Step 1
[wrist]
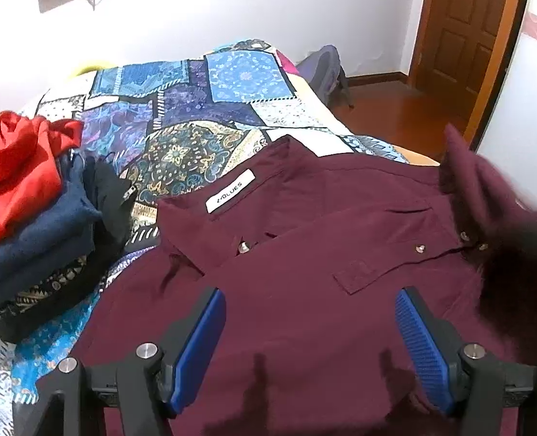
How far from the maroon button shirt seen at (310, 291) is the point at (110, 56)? 140.5 cm
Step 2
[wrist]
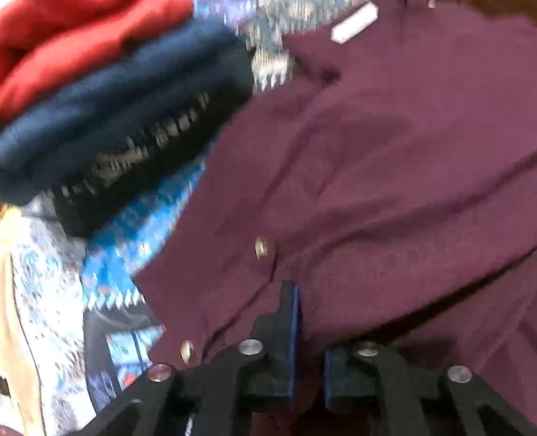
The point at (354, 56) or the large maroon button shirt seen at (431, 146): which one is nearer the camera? The large maroon button shirt seen at (431, 146)
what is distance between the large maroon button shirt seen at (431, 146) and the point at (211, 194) 15.6 cm
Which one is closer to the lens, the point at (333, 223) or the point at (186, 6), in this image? The point at (333, 223)
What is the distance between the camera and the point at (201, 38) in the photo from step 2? 19.3 cm
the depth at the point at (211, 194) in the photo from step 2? 22.1 cm
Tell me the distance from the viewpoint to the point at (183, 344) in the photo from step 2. 17.6 cm
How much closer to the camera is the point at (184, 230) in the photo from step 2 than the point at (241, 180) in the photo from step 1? 10.4 cm
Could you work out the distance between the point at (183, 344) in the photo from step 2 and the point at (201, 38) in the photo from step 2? 21.7 cm
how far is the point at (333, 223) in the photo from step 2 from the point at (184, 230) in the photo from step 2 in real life 11.7 cm
